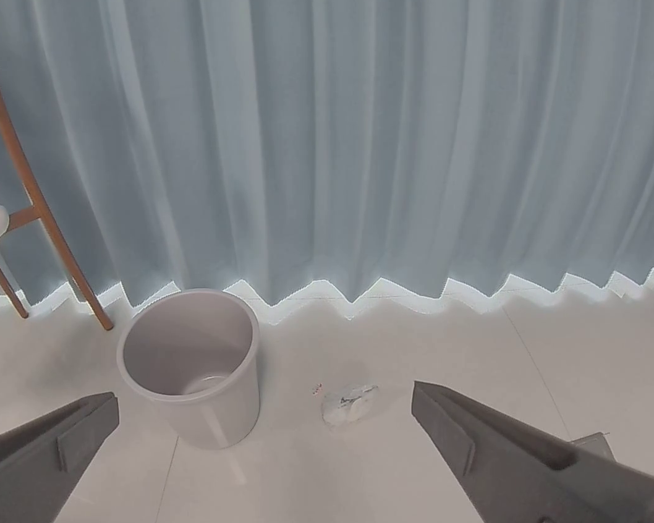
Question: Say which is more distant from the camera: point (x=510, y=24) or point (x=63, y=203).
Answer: point (x=63, y=203)

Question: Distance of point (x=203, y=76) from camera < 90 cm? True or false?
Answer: true

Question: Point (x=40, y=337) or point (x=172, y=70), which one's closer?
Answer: point (x=172, y=70)

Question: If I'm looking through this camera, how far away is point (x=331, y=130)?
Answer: 60.4 cm

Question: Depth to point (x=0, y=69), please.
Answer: 38.5 cm

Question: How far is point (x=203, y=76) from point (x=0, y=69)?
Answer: 47.4 cm

